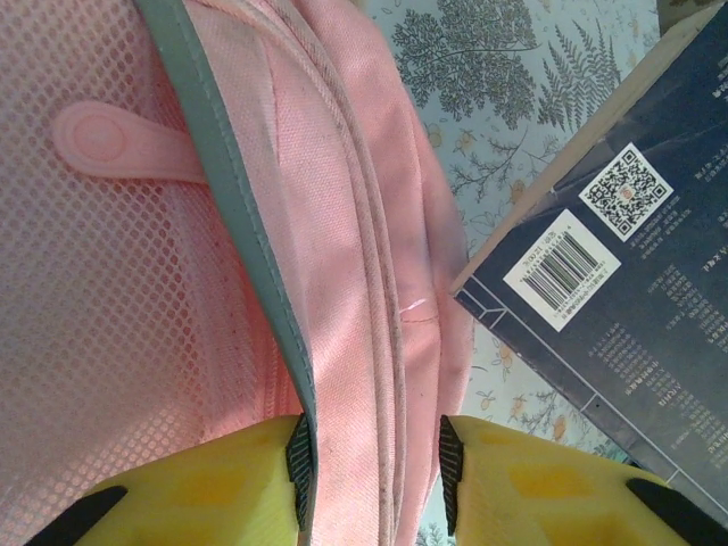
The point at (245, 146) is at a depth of 98mm.
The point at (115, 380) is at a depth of 83mm.
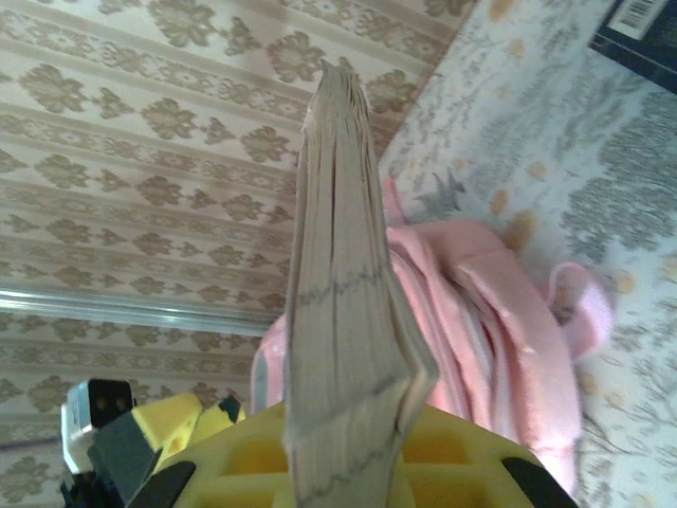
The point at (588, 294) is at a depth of 276mm.
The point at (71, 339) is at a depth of 827mm.
